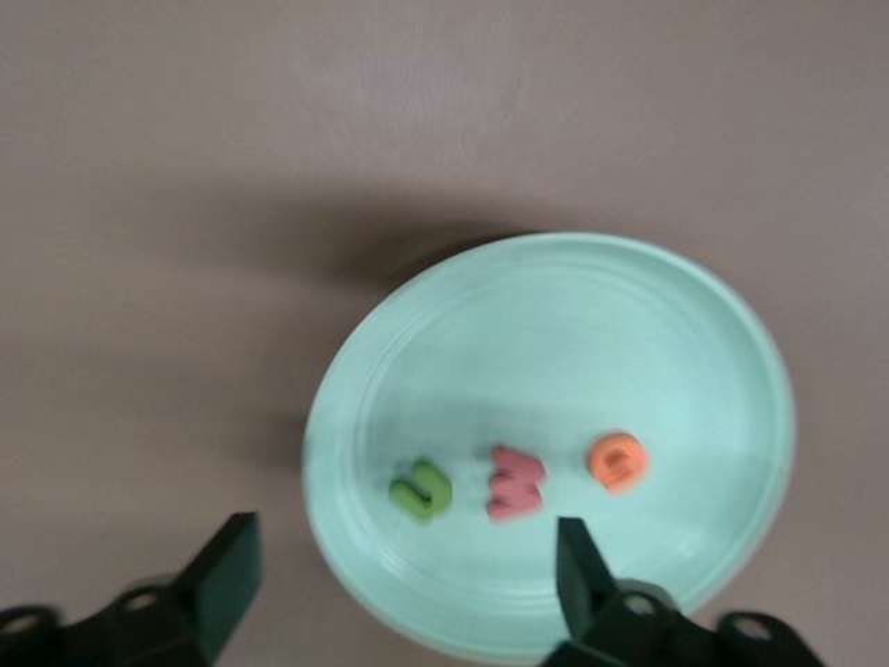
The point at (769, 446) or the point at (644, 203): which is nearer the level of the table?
the point at (644, 203)

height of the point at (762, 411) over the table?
~1.8 centimeters

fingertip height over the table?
~7.6 centimeters

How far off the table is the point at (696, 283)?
~1.8 centimeters

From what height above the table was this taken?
~21.5 centimeters

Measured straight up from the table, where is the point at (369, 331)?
~2.5 centimeters

